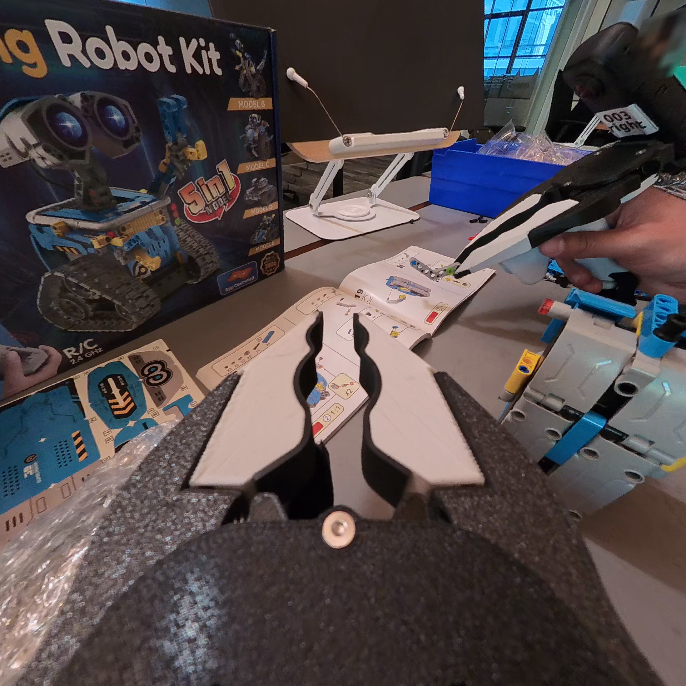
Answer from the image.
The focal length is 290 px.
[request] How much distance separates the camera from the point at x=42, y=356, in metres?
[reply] It's 0.226 m away.
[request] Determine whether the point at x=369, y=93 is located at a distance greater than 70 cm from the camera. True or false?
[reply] false
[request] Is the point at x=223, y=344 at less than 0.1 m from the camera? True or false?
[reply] false
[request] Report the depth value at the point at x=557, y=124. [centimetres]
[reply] Its depth is about 241.2 cm.
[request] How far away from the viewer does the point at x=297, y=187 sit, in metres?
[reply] Roughly 3.110 m.
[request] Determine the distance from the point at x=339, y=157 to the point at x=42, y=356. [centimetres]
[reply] 38.3 cm
